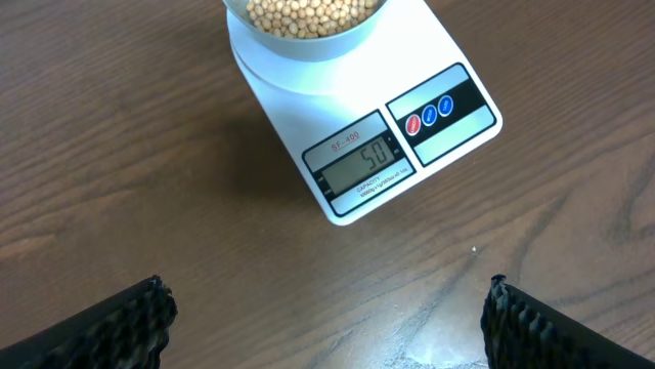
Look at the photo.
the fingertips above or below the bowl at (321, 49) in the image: below
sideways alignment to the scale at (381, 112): right 0.04 meters
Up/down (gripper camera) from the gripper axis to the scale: up
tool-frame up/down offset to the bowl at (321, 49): up 0.06 meters
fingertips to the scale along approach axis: 0.17 meters
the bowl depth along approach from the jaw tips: 0.15 meters
